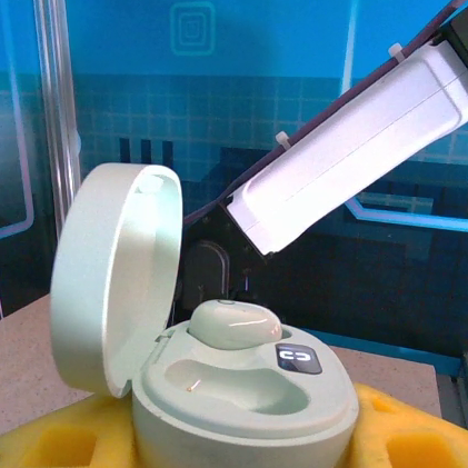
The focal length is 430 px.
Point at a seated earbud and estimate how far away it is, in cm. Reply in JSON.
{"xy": [229, 326], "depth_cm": 9.3}
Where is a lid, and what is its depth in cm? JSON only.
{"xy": [125, 196], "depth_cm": 7.2}
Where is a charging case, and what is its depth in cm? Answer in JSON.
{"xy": [244, 429], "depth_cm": 6.5}
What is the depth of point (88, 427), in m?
0.074
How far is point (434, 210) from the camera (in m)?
0.632
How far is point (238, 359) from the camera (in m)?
0.087
